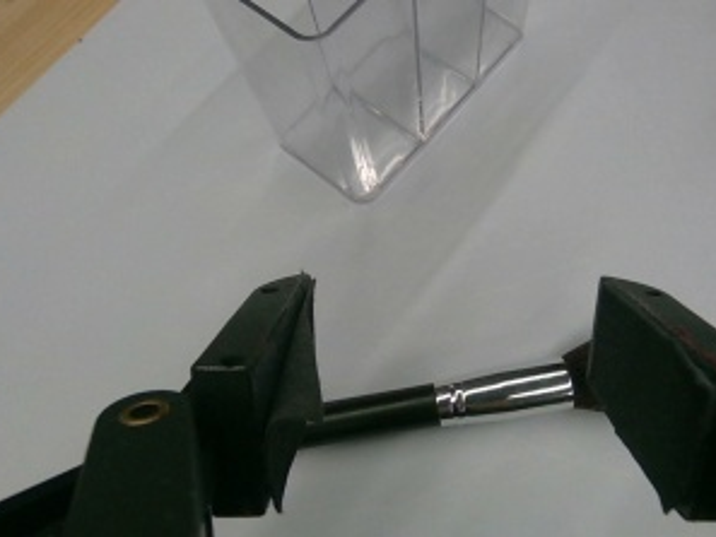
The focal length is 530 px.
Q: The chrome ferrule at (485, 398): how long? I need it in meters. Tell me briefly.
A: Taking its longest dimension, the chrome ferrule at (485, 398) measures about 0.050 m.
